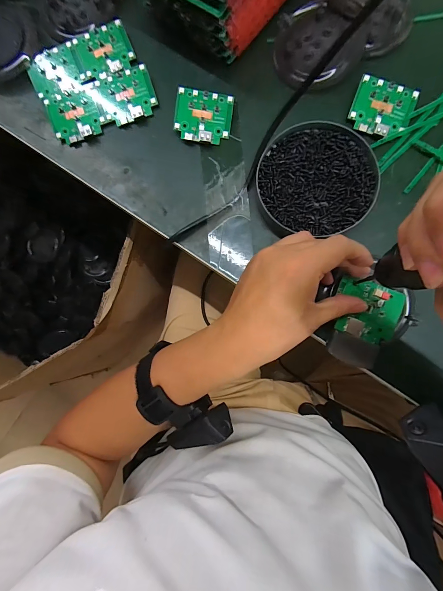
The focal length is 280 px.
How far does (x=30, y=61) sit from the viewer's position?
315mm

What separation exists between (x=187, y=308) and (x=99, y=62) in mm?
322

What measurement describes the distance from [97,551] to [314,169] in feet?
1.15

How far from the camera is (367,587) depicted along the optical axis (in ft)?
0.60

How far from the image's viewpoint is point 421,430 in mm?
202

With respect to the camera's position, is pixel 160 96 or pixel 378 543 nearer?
pixel 378 543

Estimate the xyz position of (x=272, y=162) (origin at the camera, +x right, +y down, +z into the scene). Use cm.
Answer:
(5.0, -13.0, 27.5)

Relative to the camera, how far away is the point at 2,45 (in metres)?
0.32

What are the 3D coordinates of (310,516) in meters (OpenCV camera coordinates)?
(0.074, 0.182, 0.232)

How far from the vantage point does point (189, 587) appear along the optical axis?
6.56 inches

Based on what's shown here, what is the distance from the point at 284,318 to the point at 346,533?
0.567ft

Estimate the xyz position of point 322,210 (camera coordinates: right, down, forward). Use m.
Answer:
(0.097, -0.082, 0.272)

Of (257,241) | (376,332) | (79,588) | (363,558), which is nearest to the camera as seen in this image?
(79,588)

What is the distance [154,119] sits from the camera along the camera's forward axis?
0.31 meters

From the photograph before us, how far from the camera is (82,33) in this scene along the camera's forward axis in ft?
1.04

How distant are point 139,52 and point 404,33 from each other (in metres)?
0.28

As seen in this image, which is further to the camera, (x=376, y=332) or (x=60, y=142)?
(x=60, y=142)

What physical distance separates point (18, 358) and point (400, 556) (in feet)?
2.68

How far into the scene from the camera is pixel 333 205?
0.27 metres

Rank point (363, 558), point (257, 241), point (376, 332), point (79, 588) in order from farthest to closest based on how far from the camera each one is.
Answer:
1. point (257, 241)
2. point (376, 332)
3. point (363, 558)
4. point (79, 588)

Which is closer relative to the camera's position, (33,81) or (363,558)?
(363,558)

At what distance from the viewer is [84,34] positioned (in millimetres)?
316

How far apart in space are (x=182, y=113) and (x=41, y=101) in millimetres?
165
